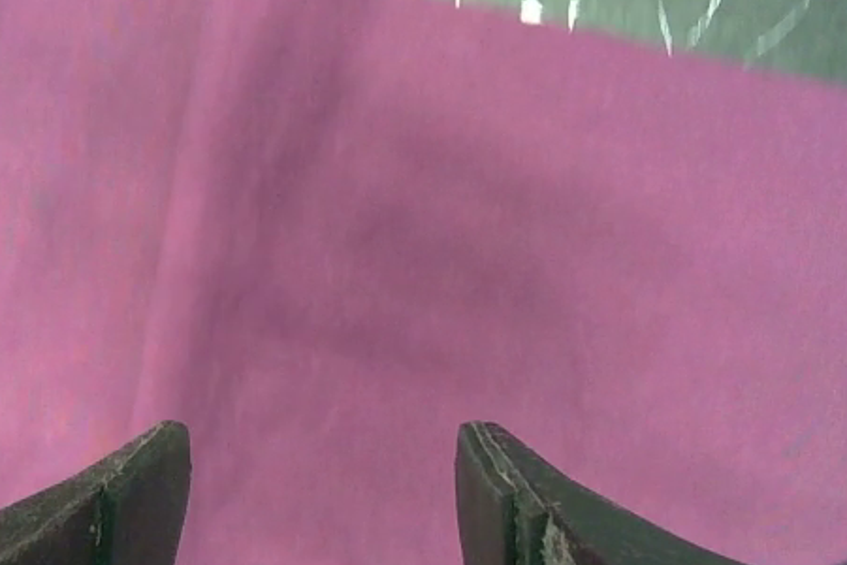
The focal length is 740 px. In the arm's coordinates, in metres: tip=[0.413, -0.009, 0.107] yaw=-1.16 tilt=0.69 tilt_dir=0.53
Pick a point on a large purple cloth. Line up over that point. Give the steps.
Large purple cloth: at (249, 194)
Where the gripper would land: (352, 349)
Offset right in the image ≈ -0.033 m
Offset up in the image ≈ 0.048 m
Image right, in the arm's axes = (cos(yaw), sin(yaw)) = (cos(-1.16), sin(-1.16)) = (0.399, -0.917)
Image up, in the arm's axes = (-sin(yaw), cos(yaw)) = (0.917, 0.399)
Move = offset right × image right + offset up × image up = -0.033 × (0.399, -0.917) + 0.048 × (0.917, 0.399) = (0.031, 0.049) m
Goal = tip + move = (0.413, -0.009) + (0.031, 0.049) = (0.444, 0.040) m
Length of the move = √(0.031² + 0.049²) = 0.058 m
Already lined up (within 0.02 m)? 0.058 ≥ 0.02, so no
